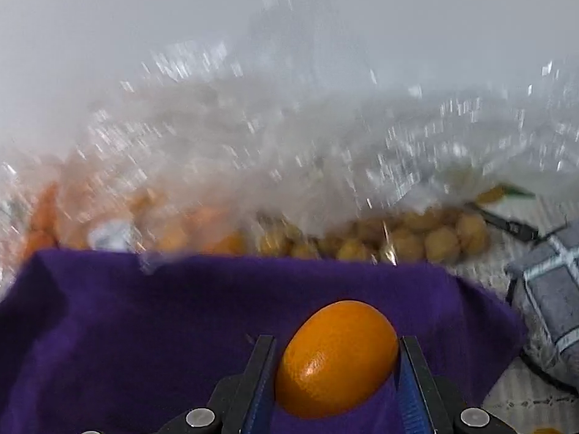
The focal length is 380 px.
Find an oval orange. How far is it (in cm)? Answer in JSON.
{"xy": [341, 354], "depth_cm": 10.1}
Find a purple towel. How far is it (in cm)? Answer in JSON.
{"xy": [107, 346], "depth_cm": 22.0}
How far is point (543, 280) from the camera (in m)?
0.179
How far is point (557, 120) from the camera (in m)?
0.139
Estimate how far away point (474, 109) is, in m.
0.157
